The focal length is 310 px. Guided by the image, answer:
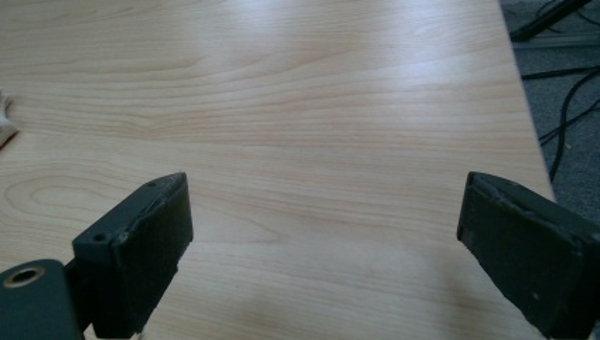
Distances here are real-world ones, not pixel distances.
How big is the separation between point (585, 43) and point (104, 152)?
1651mm

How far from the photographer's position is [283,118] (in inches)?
6.78

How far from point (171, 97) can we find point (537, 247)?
0.677ft

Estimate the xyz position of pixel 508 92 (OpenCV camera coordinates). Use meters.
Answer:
(0.105, -0.038, 0.153)

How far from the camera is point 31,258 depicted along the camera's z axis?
5.69 inches

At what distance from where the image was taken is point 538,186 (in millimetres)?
120

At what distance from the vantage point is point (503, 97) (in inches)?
5.98

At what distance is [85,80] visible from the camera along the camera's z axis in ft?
0.801

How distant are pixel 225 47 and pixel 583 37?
158.7cm

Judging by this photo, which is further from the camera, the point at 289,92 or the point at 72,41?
the point at 72,41

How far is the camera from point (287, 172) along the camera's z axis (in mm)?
148

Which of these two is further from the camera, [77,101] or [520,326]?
[77,101]

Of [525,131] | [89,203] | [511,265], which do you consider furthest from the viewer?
[89,203]

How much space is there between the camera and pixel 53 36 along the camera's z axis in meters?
0.317

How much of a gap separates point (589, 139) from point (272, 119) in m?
1.187

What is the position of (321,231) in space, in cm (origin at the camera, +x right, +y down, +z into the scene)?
(0.9, 2.5, 12.6)

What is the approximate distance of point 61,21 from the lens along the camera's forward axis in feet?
1.114

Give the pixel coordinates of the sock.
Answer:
(4, 121)
